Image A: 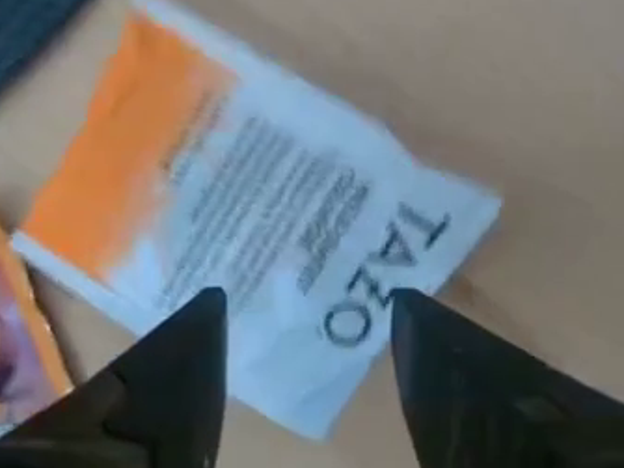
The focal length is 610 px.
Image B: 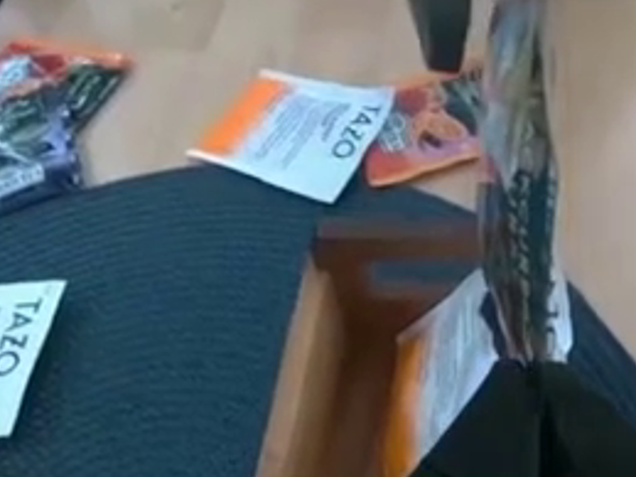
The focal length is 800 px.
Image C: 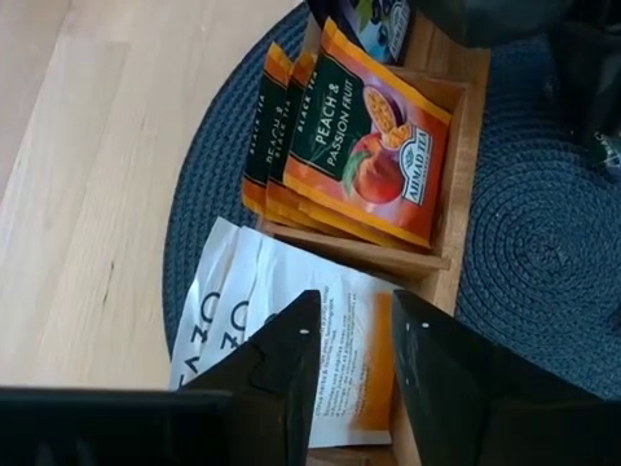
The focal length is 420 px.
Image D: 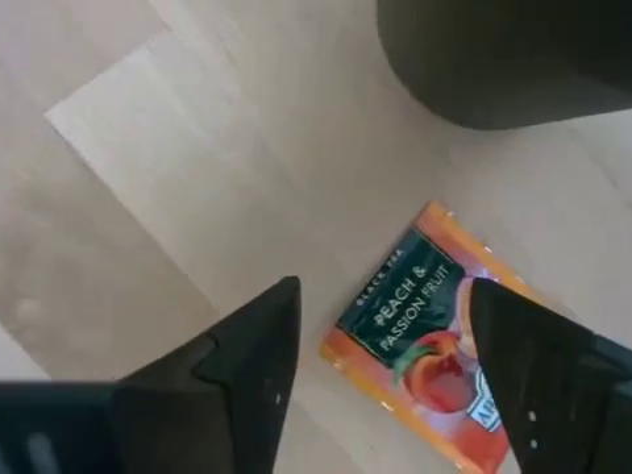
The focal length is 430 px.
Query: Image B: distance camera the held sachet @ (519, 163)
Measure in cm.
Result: 11.0 cm.
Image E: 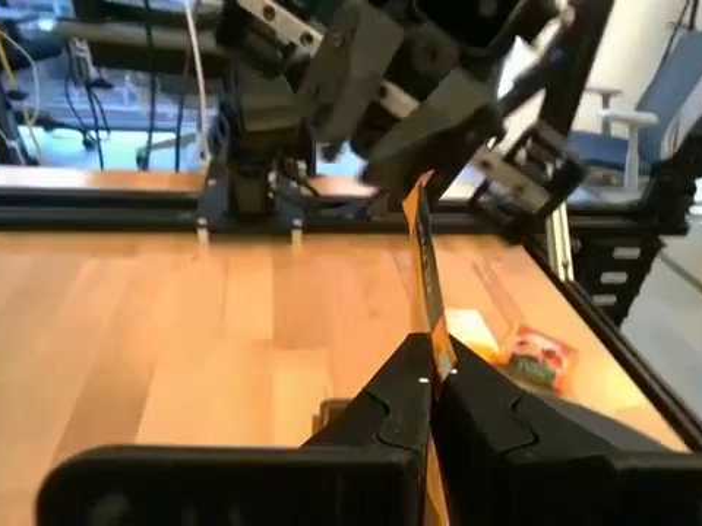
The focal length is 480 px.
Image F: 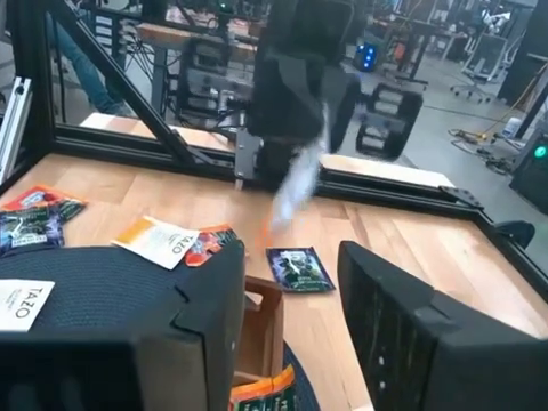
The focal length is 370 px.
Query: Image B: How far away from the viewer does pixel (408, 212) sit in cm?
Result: 34.0 cm.
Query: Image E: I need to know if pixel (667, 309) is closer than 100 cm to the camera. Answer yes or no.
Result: No.
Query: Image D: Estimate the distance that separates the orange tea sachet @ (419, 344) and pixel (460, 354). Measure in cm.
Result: 1.5 cm.
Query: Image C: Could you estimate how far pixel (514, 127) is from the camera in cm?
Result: 21.9 cm.
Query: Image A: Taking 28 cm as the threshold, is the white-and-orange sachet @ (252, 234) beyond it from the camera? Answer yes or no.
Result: No.
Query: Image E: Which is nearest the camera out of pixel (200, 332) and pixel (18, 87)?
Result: Pixel (200, 332).
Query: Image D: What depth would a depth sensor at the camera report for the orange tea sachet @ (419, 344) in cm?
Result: 14.2 cm.
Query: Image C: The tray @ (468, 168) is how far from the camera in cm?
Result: 16.3 cm.
